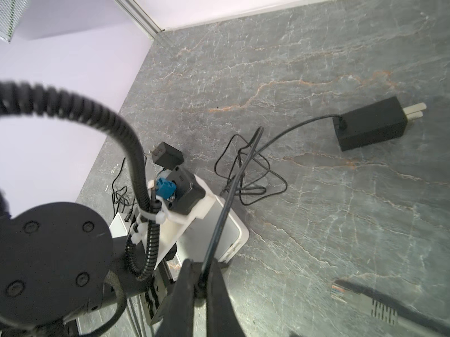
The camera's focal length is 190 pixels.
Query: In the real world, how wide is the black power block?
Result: About 37 mm.
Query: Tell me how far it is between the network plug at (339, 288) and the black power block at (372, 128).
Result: About 143 mm, straight-line.
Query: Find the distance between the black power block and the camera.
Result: That's 178 mm.
